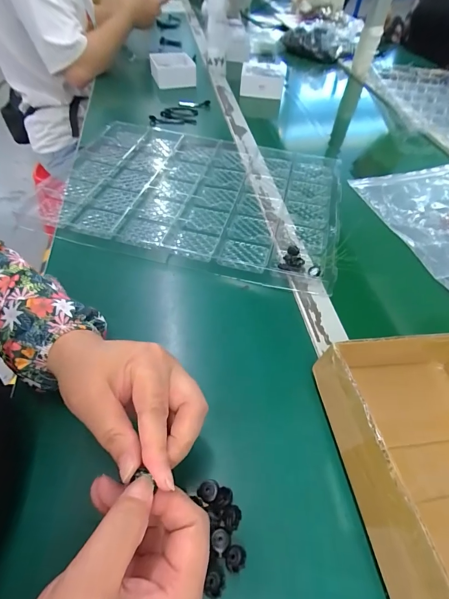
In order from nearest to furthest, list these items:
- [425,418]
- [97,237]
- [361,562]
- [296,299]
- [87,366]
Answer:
[87,366], [361,562], [425,418], [296,299], [97,237]

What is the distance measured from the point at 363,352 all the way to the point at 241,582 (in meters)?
0.210

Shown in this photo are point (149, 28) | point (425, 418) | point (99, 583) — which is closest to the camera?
point (99, 583)

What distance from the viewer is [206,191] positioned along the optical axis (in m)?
0.518

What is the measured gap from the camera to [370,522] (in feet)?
0.728

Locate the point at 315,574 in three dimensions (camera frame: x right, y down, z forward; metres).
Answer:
(0.067, 0.201, 0.227)

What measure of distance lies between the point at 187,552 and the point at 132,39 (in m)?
1.486

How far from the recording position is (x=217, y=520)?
0.751 feet

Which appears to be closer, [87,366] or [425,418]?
[87,366]

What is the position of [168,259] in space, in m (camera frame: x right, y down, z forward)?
(-0.075, -0.053, 0.413)

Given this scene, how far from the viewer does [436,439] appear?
0.281 meters

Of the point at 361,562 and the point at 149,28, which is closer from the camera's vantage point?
the point at 361,562

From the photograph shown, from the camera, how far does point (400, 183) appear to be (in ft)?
1.909

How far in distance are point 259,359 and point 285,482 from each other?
0.400 feet

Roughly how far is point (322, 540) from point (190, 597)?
14.2 centimetres

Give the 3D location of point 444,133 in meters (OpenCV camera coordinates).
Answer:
(0.517, -0.391, 0.729)

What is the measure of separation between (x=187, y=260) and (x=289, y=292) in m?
0.139

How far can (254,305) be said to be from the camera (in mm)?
379

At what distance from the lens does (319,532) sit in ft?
0.794

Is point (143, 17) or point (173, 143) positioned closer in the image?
point (173, 143)

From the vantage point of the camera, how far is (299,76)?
127.8cm

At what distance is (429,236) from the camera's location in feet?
1.579

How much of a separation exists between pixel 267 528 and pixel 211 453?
0.241 feet
